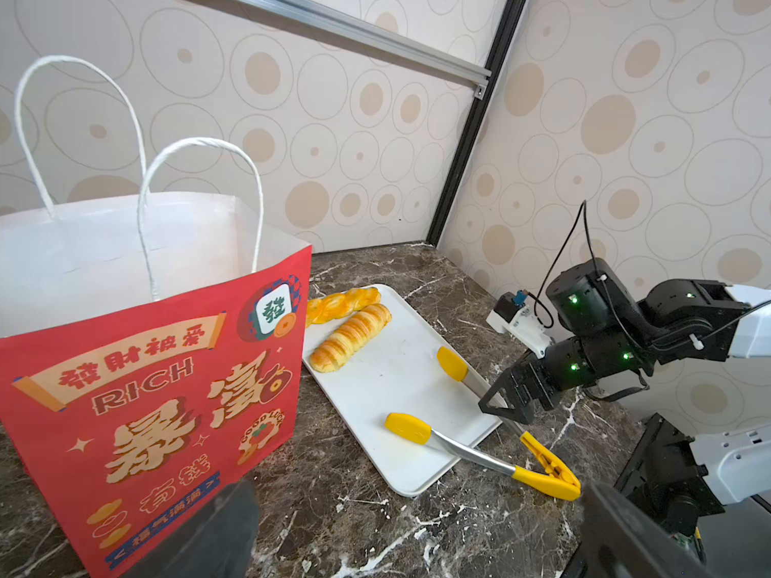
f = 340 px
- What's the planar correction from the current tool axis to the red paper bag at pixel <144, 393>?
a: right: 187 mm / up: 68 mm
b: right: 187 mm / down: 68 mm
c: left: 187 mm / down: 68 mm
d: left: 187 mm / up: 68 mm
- c
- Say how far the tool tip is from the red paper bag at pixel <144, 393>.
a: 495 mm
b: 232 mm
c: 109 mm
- b
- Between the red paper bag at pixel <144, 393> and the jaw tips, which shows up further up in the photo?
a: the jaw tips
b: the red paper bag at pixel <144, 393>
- b
